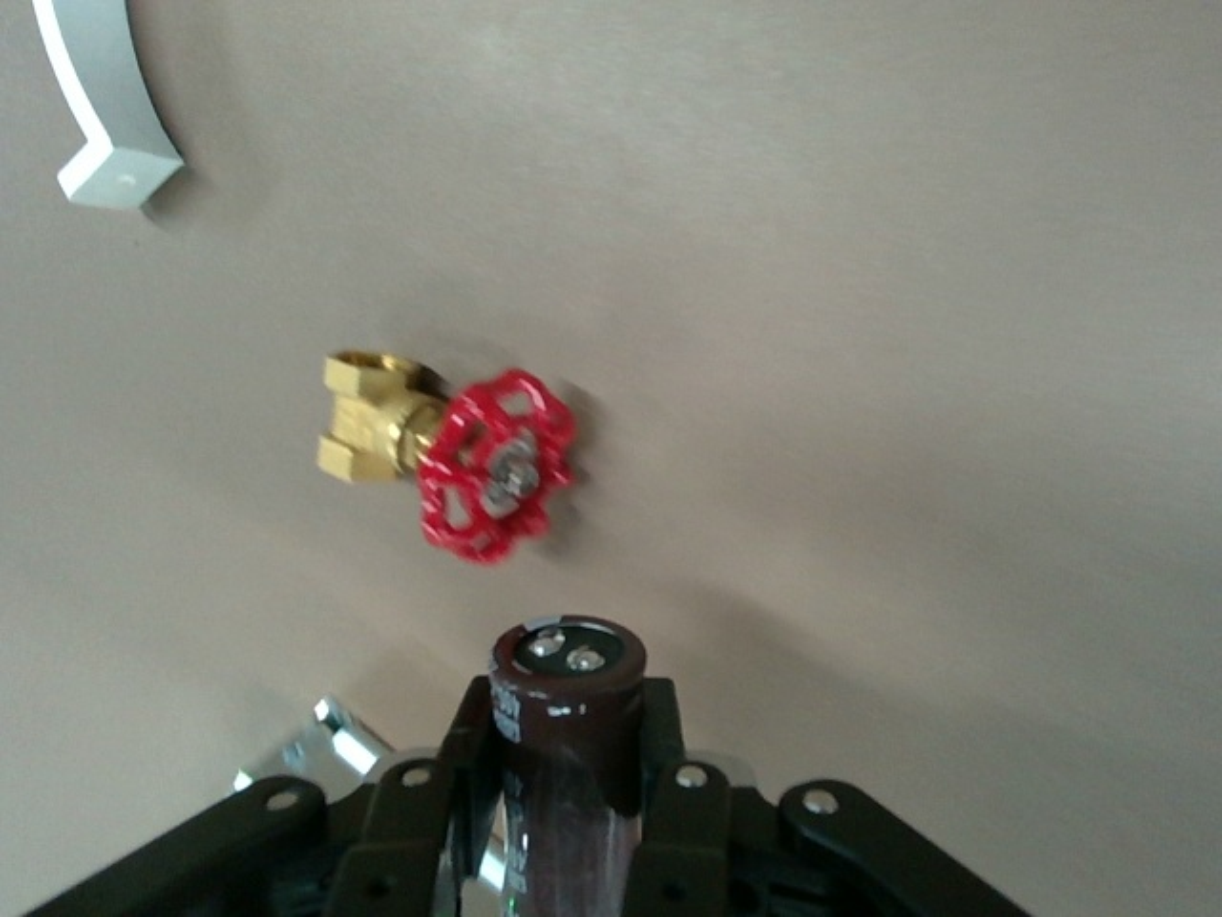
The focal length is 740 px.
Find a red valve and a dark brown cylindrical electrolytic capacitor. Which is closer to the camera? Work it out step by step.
Red valve: pixel (493, 463), depth ≈ 18.6 cm
Dark brown cylindrical electrolytic capacitor: pixel (566, 677), depth ≈ 13.8 cm
Comparison: 13.8 < 18.6
Answer: dark brown cylindrical electrolytic capacitor
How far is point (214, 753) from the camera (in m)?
0.29
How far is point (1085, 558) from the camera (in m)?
0.18
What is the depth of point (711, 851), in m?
0.09
